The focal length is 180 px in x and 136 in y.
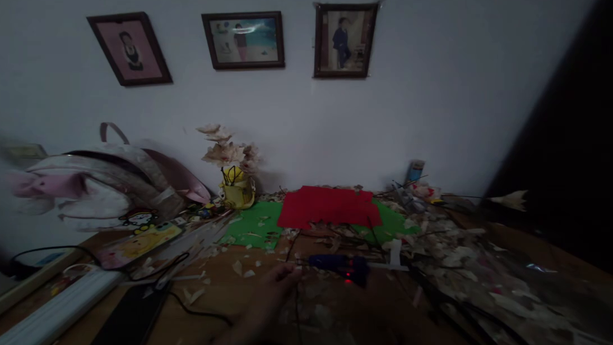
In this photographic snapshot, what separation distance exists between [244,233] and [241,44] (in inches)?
26.85

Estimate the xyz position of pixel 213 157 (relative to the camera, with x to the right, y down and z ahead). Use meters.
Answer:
(-0.192, -0.040, 0.345)

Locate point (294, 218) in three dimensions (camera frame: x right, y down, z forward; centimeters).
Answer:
(-3.9, 18.0, 52.9)

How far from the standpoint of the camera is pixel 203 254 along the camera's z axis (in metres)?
0.414

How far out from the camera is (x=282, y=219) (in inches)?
20.71

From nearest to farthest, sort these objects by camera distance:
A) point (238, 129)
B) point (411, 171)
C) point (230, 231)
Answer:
point (230, 231)
point (238, 129)
point (411, 171)

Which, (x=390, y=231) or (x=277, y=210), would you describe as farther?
(x=277, y=210)

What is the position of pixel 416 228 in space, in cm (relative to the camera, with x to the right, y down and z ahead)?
(29.7, 20.3, 51.1)

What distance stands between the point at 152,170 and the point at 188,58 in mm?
435

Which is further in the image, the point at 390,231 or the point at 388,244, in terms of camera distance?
the point at 390,231

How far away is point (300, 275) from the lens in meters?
0.302

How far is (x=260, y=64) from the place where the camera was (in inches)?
18.33

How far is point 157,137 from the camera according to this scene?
574mm

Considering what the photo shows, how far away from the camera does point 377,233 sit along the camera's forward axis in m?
0.486

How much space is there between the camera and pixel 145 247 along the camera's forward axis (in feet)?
1.352

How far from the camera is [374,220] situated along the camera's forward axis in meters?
0.531

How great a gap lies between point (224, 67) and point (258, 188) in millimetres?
534

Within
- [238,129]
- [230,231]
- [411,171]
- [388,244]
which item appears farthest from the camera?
[411,171]

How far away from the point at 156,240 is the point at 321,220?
431mm

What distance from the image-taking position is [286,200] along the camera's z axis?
1.910 ft

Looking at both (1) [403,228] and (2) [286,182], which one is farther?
(2) [286,182]

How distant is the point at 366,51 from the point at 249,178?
61.1 cm

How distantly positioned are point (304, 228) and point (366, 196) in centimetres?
26.1
